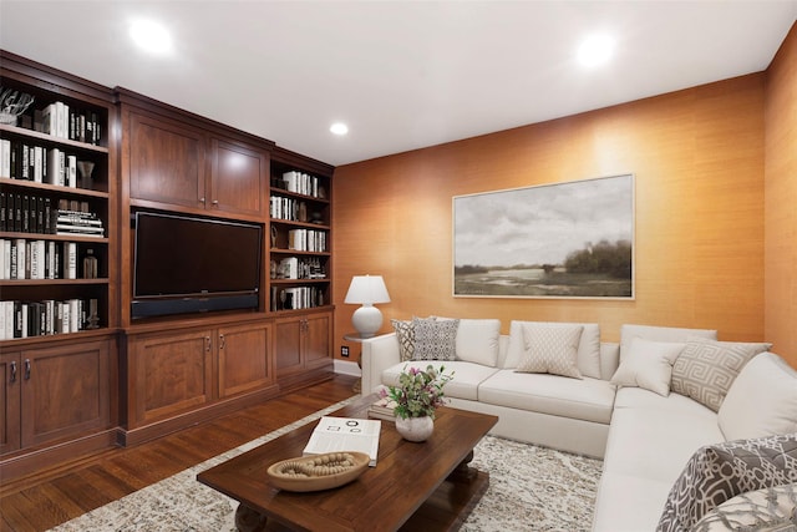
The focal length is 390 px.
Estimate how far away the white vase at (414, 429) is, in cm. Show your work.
Endpoints: (395, 426), (434, 426)
Physical size ≈ 18.8 cm
Size in pixels = 434 − 395 = 39 px
Distance = focal length × physical size / size in pixels = 390 × 18.8 / 39 = 188.0 cm
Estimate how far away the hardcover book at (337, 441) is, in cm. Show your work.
Endpoints: (309, 437), (378, 450)
Physical size ≈ 34.3 cm
Size in pixels = √((378 − 309)² + (450 − 437)²) = 70 px
Distance = focal length × physical size / size in pixels = 390 × 34.3 / 70 = 191.1 cm
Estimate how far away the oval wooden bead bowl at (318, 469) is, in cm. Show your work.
Endpoints: (268, 477), (369, 466)
Physical size ≈ 39.4 cm
Size in pixels = √((369 − 268)² + (477 − 466)²) = 102 px
Distance = focal length × physical size / size in pixels = 390 × 39.4 / 102 = 150.6 cm
